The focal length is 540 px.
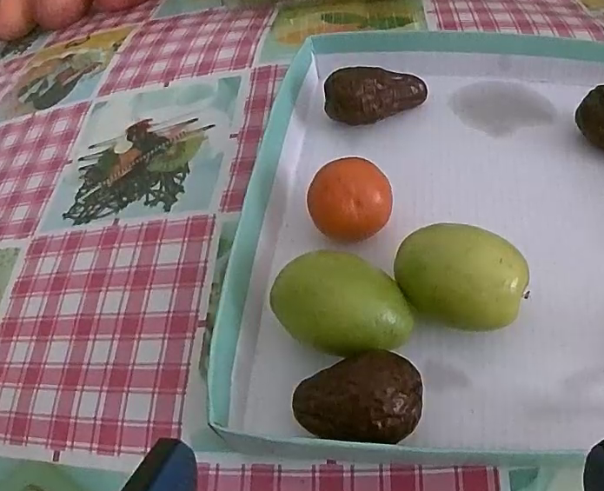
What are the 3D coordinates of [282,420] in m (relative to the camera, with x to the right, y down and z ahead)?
(-0.009, 0.065, 0.194)

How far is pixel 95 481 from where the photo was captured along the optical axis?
0.194 m

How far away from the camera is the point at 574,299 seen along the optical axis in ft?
0.657

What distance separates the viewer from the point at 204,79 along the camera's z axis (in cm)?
34.6

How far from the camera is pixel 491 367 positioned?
0.191 metres

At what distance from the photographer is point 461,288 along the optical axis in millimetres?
181

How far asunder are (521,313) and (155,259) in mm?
174

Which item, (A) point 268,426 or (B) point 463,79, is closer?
(A) point 268,426

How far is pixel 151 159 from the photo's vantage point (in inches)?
12.32

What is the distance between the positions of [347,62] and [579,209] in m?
0.160

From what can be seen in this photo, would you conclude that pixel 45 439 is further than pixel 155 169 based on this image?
No

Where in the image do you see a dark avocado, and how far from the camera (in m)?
(359,395), 0.168 m

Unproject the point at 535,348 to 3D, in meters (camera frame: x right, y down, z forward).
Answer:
(0.091, 0.040, 0.191)

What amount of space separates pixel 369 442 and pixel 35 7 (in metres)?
0.536

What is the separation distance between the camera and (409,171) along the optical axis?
25.8 cm

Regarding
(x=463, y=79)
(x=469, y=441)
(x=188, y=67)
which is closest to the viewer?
(x=469, y=441)

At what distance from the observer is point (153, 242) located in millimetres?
268

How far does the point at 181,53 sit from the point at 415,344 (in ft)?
0.937
